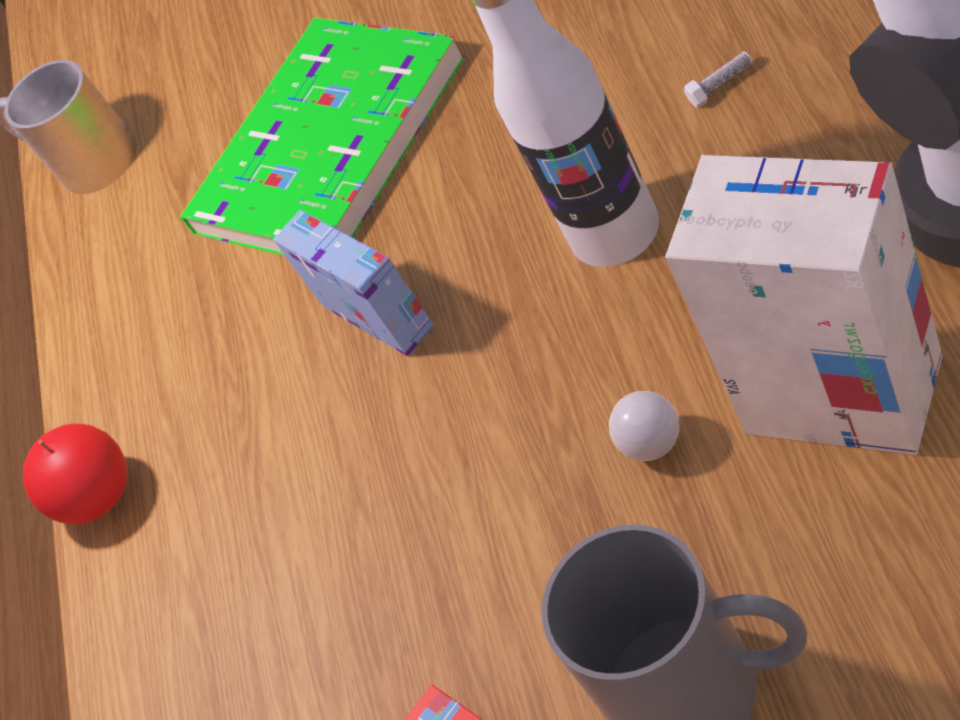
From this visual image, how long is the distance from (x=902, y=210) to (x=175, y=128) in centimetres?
65.0

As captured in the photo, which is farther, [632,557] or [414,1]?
[414,1]

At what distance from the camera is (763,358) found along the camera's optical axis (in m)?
0.849

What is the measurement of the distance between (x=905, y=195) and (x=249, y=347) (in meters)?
0.443

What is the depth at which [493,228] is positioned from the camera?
3.568 ft

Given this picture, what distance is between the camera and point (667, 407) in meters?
0.919

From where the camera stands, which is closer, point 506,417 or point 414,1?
point 506,417

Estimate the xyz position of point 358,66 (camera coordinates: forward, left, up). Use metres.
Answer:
(1.198, 0.089, 0.214)

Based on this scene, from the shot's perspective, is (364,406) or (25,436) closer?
(364,406)

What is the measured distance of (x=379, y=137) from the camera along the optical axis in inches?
45.13

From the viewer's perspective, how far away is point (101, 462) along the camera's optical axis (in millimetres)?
1037

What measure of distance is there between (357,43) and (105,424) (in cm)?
33.7

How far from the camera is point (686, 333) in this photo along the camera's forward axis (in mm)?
982

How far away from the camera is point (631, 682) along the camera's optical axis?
29.75 inches

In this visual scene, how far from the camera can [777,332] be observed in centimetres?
82.2

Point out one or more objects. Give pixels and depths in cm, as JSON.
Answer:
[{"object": "book", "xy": [324, 132], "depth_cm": 117.1}, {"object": "bolt", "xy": [715, 80], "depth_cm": 107.4}]

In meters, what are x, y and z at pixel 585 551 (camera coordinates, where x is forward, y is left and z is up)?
(0.804, -0.052, -0.094)

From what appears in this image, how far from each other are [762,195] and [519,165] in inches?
13.24
